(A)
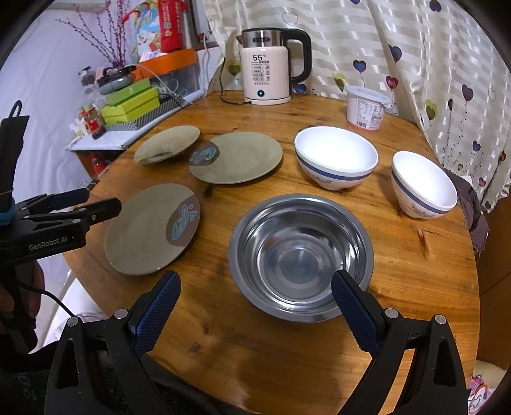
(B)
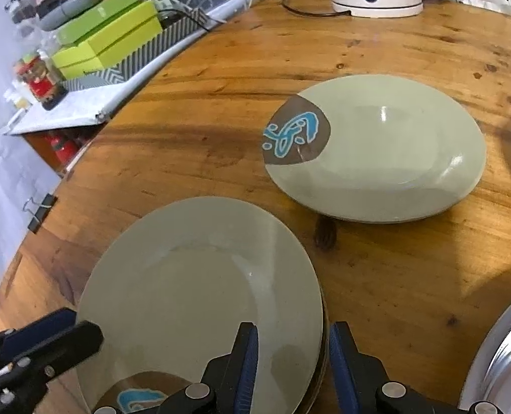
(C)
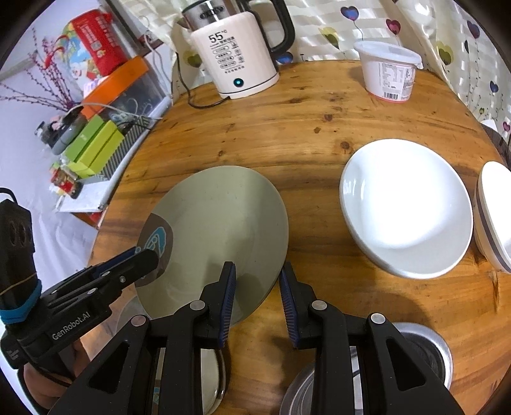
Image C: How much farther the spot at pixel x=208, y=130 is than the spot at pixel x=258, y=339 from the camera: 17.7 cm.
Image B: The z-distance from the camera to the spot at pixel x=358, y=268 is 15.5 cm.
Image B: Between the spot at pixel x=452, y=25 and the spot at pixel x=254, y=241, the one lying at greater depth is the spot at pixel x=452, y=25.
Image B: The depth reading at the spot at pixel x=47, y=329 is 14.6 cm.
